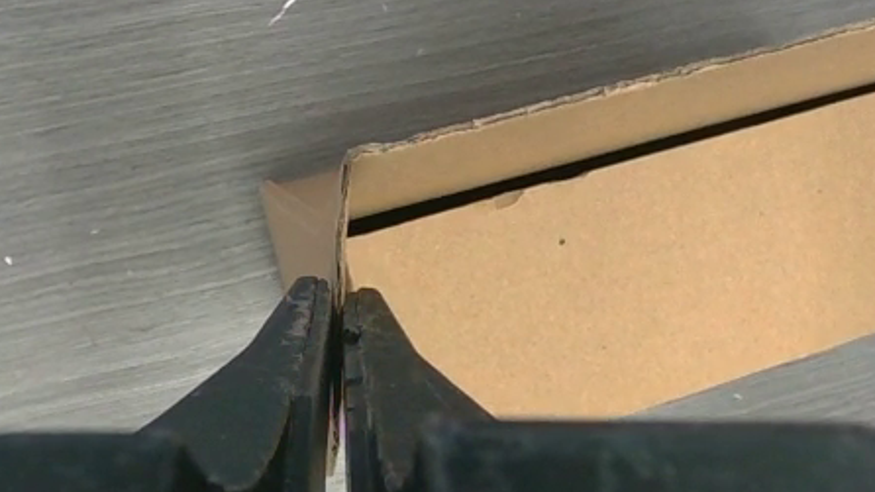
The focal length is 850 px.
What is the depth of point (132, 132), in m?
0.357
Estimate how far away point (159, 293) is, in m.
0.359
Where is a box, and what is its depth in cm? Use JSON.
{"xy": [626, 244], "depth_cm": 19.2}
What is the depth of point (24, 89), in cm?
35.0
